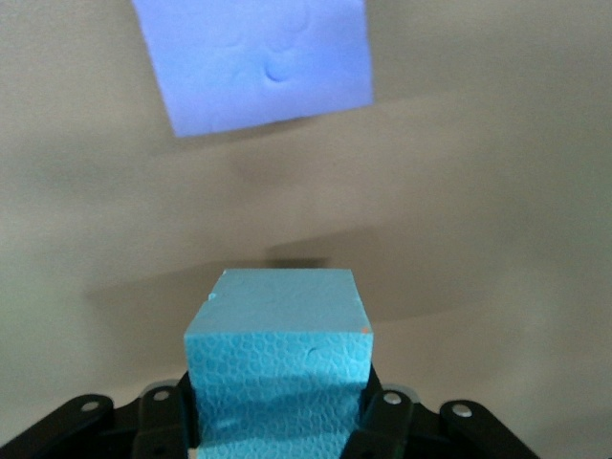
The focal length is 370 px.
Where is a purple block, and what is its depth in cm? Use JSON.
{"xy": [252, 61], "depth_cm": 10.3}
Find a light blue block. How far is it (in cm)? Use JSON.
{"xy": [278, 354], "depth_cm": 11.4}
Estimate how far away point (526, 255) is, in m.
0.222
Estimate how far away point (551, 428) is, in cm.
32.5
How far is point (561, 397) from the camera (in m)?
0.302
